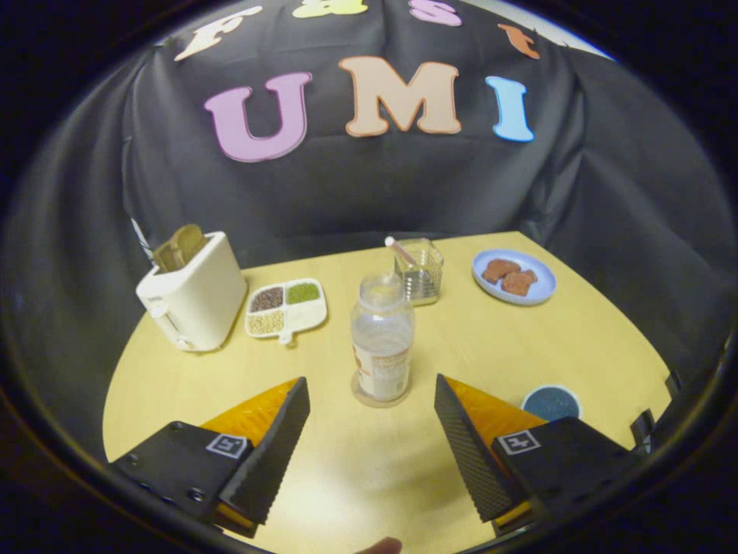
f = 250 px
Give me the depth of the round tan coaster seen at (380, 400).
28.3 cm.
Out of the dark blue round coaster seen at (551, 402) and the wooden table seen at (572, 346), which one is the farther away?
The wooden table.
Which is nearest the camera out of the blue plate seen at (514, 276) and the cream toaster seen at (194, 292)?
The cream toaster.
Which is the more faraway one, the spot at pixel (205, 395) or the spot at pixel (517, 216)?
The spot at pixel (517, 216).
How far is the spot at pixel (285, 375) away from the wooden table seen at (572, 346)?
47.7 cm.
